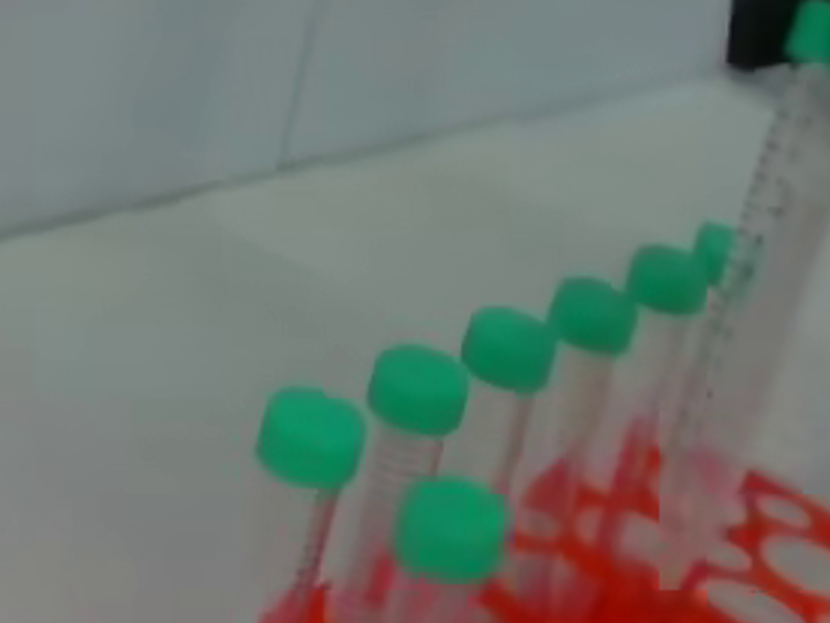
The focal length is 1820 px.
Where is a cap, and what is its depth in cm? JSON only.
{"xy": [453, 525], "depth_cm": 33.7}
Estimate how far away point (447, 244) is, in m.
0.74
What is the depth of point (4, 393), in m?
0.56
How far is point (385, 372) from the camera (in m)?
0.39
